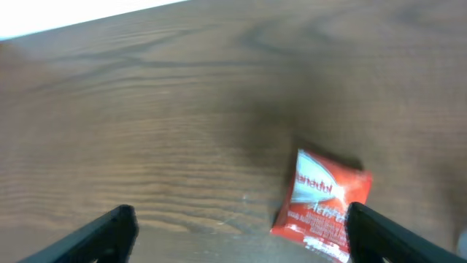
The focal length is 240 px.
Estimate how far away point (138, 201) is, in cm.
29.5
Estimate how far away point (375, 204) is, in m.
0.230
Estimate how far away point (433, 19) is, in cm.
27.2
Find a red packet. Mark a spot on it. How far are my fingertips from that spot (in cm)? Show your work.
Where the fingertips would meet: pixel (232, 215), depth ≈ 9.5 cm
Red packet: pixel (330, 185), depth ≈ 21.3 cm
Ahead = object depth - fingertip depth = 21.3 - 9.5 = 11.8 cm
Right of the fingertips ≈ 8.7 cm
Down from the fingertips ≈ 1.5 cm
Total distance = √(ahead² + right² + down²) = √(11.8² + 8.7² + 1.5²) = 14.7 cm
